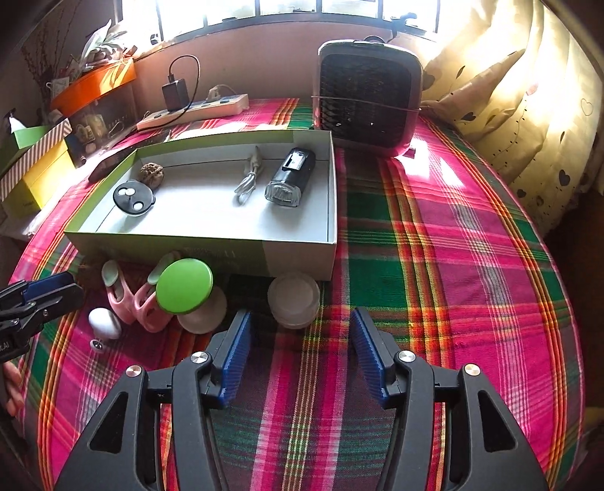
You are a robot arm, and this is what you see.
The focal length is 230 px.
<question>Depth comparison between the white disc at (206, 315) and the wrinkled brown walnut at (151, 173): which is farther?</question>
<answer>the wrinkled brown walnut</answer>
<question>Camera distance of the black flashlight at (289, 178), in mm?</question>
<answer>172 mm</answer>
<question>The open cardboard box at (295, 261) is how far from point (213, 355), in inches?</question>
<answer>2.6 in</answer>
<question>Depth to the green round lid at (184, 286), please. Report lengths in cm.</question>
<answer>10.4 cm</answer>
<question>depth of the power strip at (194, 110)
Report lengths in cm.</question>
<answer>34.6 cm</answer>
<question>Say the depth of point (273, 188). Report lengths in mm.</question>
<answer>171 mm</answer>
